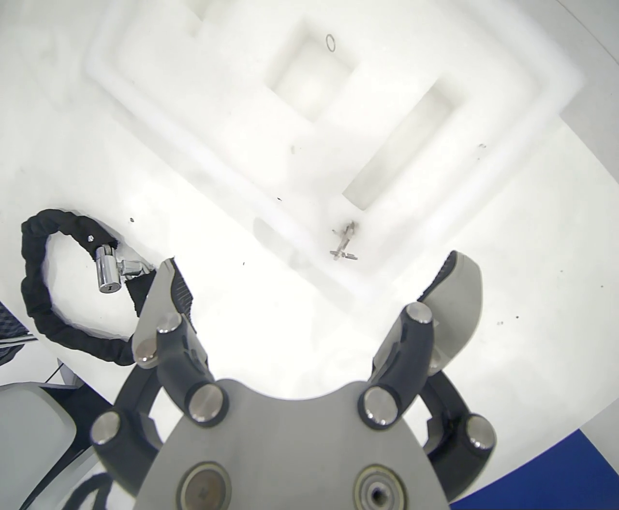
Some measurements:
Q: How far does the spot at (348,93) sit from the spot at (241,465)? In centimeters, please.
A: about 19.3 cm
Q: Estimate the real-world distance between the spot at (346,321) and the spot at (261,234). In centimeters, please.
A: about 12.2 cm
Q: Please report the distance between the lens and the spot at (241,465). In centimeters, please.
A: about 4.9 cm
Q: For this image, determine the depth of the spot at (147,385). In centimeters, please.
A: about 7.5 cm
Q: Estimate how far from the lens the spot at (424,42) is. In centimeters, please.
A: about 13.8 cm
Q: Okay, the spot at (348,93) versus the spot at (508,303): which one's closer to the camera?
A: the spot at (348,93)
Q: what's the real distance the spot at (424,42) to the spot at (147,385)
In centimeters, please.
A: about 23.3 cm
